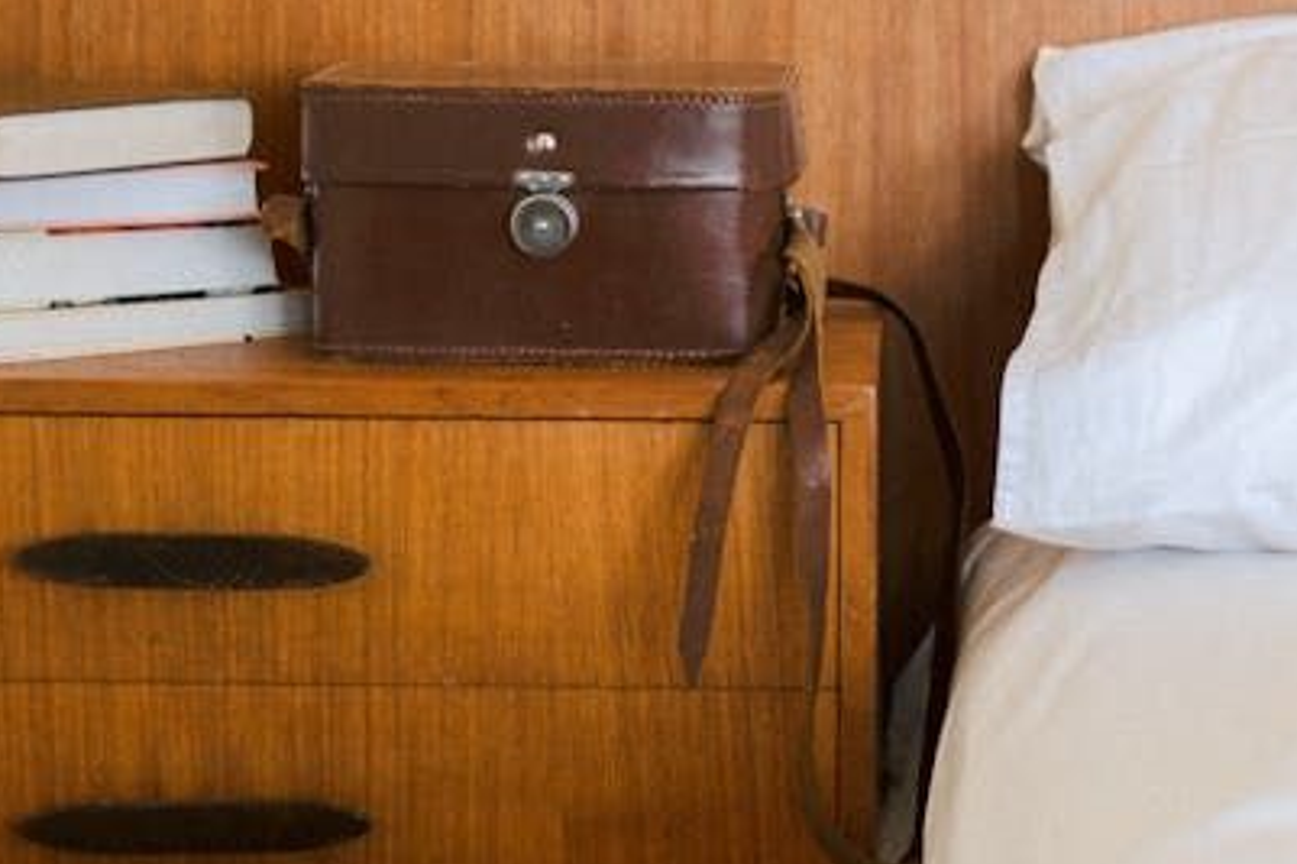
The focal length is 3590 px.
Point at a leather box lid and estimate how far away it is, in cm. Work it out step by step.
Position in the image: (551, 124)
Edge pixels: (302, 124), (797, 127)
Apparent span = sqrt((797 - 302)**2 + (127 - 124)**2) = 495 px
Physical span ~ 18.7 cm
Distance from the camera = focal length * physical span / apparent span = 3590 * 18.7 / 495 = 135.6 cm
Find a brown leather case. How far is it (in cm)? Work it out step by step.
Position in the image: (548, 211)
Edge pixels: (308, 211), (784, 205)
Apparent span = sqrt((784 - 308)**2 + (211 - 205)**2) = 476 px
Physical span ~ 18.2 cm
Distance from the camera = focal length * physical span / apparent span = 3590 * 18.2 / 476 = 137.3 cm
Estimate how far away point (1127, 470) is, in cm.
129.0
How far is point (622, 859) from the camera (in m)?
1.35
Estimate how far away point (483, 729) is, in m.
1.34
